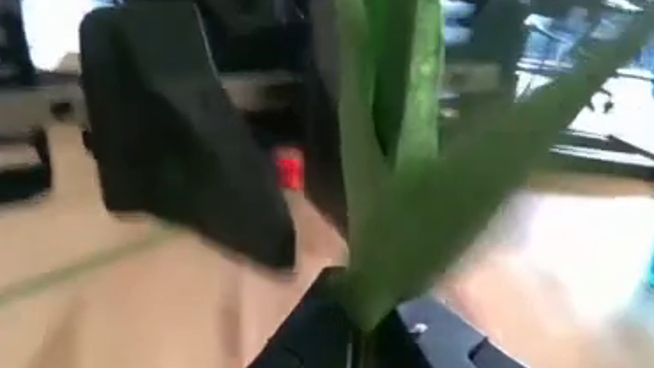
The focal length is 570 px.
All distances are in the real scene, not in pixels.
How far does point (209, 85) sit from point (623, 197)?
62.0 centimetres

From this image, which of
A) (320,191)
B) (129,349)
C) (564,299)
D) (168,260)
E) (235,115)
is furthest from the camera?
(564,299)

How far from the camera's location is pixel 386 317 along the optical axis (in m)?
0.086

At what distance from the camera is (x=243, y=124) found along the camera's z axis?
123 millimetres

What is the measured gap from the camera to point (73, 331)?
0.340 meters

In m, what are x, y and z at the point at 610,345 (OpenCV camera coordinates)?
(0.208, 0.119, 0.419)

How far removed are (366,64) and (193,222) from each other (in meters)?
0.064

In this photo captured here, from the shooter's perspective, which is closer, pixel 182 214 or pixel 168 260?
pixel 182 214

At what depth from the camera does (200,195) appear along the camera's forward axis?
0.127m

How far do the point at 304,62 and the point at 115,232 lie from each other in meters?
0.305

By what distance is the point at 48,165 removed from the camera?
0.563ft

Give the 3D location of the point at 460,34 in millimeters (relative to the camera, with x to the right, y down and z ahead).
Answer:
(45, -51, 197)

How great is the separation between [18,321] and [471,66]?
302mm

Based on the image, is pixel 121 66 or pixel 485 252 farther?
pixel 485 252

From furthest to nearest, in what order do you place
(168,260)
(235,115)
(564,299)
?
(564,299)
(168,260)
(235,115)

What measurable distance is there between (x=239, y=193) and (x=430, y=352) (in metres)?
0.054

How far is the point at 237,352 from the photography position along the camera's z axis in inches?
13.77

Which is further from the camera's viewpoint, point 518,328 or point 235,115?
point 518,328

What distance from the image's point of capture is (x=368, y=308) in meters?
0.086

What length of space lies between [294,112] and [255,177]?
7.0 centimetres

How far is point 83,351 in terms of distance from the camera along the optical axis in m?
0.330

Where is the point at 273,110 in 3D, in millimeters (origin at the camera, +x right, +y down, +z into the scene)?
(-16, -22, 175)

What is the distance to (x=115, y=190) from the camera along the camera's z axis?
151 millimetres
